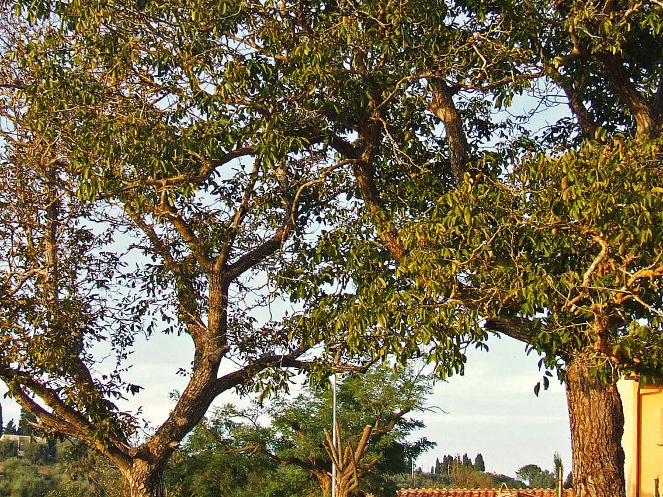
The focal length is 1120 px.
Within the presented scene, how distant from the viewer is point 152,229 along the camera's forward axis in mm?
19709

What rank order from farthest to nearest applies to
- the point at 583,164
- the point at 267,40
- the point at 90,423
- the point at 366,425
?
the point at 366,425 > the point at 90,423 > the point at 267,40 > the point at 583,164

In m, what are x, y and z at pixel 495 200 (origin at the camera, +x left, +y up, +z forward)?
(-2.17, 0.64, 14.77)

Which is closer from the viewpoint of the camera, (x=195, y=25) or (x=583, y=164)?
(x=583, y=164)

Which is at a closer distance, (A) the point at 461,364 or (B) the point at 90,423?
(A) the point at 461,364

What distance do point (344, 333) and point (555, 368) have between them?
3.33 m

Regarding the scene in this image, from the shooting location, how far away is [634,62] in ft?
61.3

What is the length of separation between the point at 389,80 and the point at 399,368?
4.30m

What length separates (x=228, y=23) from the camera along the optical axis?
651 inches

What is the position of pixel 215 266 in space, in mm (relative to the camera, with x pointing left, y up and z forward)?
(2058, -315, 19800)

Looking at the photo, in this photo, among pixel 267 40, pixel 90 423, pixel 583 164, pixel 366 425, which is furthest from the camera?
pixel 366 425

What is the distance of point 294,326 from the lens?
1989cm

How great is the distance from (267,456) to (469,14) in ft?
118

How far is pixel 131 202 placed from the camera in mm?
17615

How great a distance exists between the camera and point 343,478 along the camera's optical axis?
40.8 meters

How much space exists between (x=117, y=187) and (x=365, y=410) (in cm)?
3246

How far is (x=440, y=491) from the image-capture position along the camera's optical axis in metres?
57.7

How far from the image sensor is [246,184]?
19.5m

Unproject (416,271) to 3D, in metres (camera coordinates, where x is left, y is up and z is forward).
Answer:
(-1.14, -0.30, 15.08)

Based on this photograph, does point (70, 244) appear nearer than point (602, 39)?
No

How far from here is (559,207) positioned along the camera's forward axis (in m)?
14.1

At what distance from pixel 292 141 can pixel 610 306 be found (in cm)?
530

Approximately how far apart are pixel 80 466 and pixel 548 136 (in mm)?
10795
